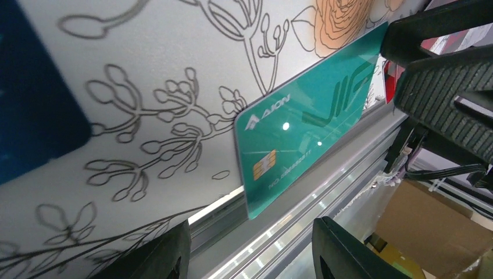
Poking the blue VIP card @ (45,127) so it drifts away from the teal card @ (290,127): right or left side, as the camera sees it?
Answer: right
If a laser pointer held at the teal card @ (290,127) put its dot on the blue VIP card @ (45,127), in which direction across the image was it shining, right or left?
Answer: left
